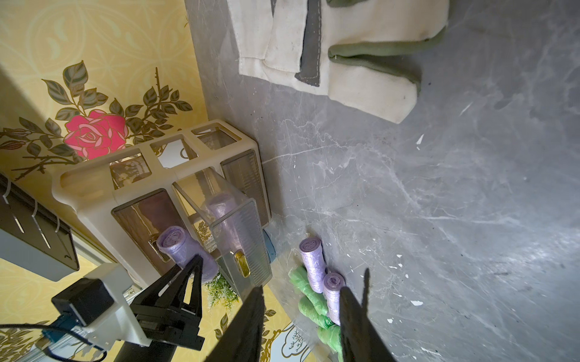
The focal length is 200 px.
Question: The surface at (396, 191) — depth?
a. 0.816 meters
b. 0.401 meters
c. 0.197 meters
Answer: c. 0.197 meters

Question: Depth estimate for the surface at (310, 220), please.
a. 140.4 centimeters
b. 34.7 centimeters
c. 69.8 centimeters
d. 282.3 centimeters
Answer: b. 34.7 centimeters

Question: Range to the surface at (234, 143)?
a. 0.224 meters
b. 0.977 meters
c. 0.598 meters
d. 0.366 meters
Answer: d. 0.366 meters

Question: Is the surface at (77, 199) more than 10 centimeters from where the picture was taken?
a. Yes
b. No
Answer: a. Yes

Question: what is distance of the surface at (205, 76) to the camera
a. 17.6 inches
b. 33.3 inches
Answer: a. 17.6 inches

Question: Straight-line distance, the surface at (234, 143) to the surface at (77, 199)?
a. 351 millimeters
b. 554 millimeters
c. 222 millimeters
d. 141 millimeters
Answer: c. 222 millimeters

